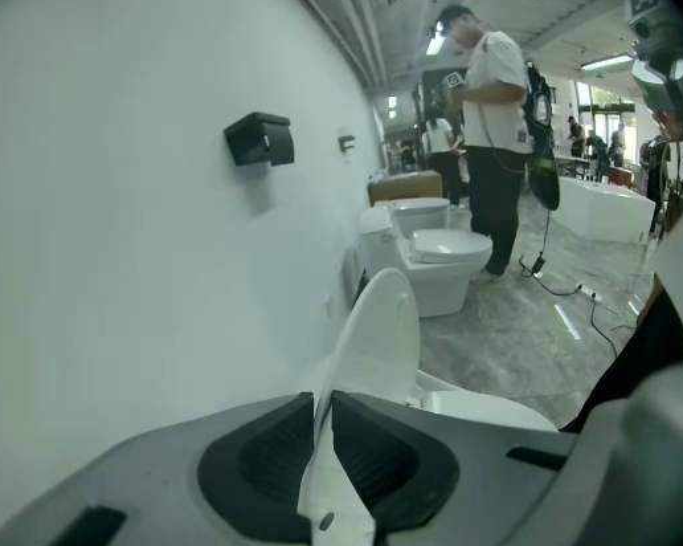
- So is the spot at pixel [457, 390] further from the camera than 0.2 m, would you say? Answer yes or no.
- yes
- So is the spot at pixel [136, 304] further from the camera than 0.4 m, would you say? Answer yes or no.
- no
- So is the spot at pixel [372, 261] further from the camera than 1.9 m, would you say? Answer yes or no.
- no
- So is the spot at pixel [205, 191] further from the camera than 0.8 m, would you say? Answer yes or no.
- no
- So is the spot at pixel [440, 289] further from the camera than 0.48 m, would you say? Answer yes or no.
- yes
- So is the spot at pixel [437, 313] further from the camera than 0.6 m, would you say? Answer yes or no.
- yes
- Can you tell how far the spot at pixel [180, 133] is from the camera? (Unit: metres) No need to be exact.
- ~0.28 m
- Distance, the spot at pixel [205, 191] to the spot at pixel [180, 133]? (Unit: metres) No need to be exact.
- ~0.13 m
